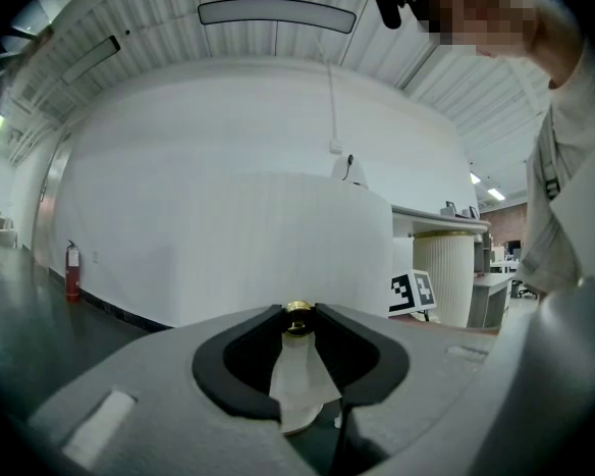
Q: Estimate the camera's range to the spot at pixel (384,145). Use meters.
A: 1.030
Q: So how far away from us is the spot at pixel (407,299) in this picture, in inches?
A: 7.6
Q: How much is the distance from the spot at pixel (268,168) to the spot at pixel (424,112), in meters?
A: 2.104
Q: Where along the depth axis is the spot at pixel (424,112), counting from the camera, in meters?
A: 1.219
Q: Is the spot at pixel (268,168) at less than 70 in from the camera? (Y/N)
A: Y
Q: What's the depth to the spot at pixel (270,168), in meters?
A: 0.885
